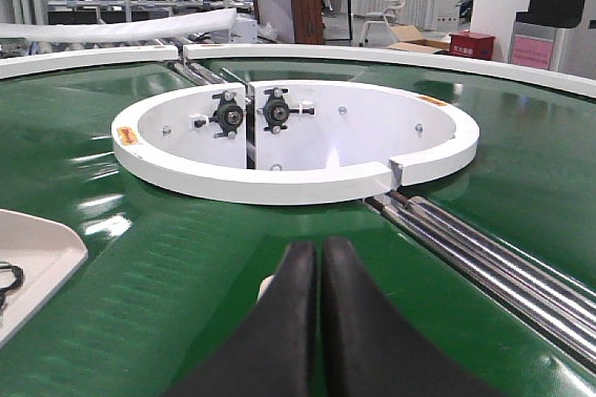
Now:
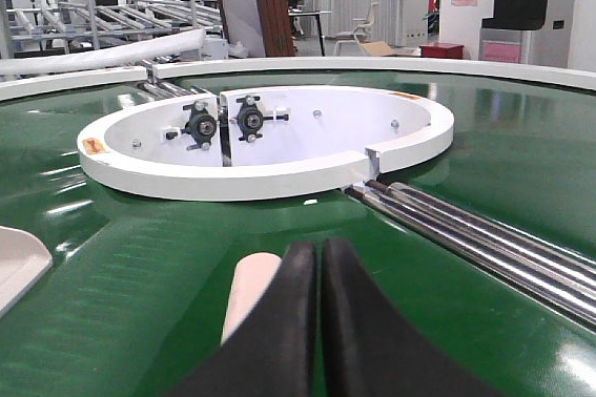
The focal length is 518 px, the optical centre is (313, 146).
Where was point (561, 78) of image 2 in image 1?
[590, 90]
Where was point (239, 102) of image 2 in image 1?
[266, 93]
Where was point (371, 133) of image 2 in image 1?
[395, 135]
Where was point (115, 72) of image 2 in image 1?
[147, 51]
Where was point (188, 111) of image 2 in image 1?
[217, 100]
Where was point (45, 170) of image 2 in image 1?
[79, 155]
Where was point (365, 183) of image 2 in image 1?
[386, 193]
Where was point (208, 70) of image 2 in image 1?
[237, 54]
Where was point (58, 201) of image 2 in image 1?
[92, 189]
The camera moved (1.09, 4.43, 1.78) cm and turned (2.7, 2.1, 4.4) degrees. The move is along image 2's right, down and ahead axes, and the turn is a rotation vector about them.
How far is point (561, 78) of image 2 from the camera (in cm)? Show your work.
Same point in image 1: (590, 90)
Lens distortion: small
Without the rotation = (590, 90) rotated by (-2.7, -2.1, -4.4) degrees = (561, 96)
Shift in y = 96 - 78 = 18 px
Pixels from centre = 96 - 146 = -50 px
Depth = (focal length * move down - pixels from centre * move ahead) / shift = (518 * 4.43 - (-50) * 1.78) / 18 = (2294.74 - (-89)) / 18 = 2383.74 / 18 = 132.4 cm
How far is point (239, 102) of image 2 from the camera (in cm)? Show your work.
Same point in image 1: (266, 93)
Lens distortion: small
Without the rotation = (266, 93) rotated by (-2.7, -2.1, -4.4) degrees = (244, 122)
Shift in y = 122 - 102 = 20 px
Pixels from centre = 122 - 146 = -24 px
Depth = (focal length * move down - pixels from centre * move ahead) / shift = (518 * 4.43 - (-24) * 1.78) / 20 = (2294.74 - (-42.72)) / 20 = 2337.46 / 20 = 116.9 cm
